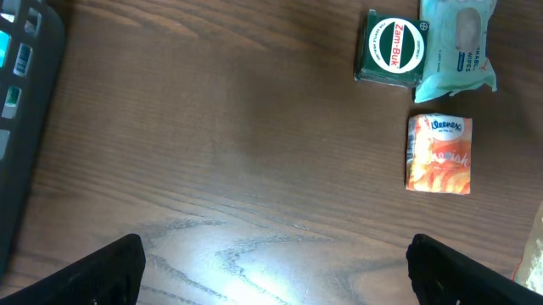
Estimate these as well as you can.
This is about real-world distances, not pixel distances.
Report the point-to-point distance between the spot at x=355, y=89 and the spot at x=240, y=19. Use a full sentence. -> The Euclidean distance from the spot at x=355, y=89 to the spot at x=240, y=19 measures 14.2 cm.
Report the point-to-point distance between the spot at x=523, y=238 and the spot at x=249, y=73. Use a full sentence. -> The Euclidean distance from the spot at x=523, y=238 to the spot at x=249, y=73 measures 33.0 cm.
Report the point-to-point distance between the spot at x=75, y=264 and the spot at x=321, y=223. Use a full sentence. -> The Euclidean distance from the spot at x=75, y=264 to the spot at x=321, y=223 measures 23.2 cm.
Need depth of the spot at x=523, y=238 from the camera. Use a full sentence. -> The estimated depth of the spot at x=523, y=238 from the camera is 28.1 cm.
Is it the spot at x=249, y=73 or the spot at x=75, y=264 that's closer to the camera? Use a full sentence. -> Out of the spot at x=249, y=73 and the spot at x=75, y=264, closest to the camera is the spot at x=75, y=264.
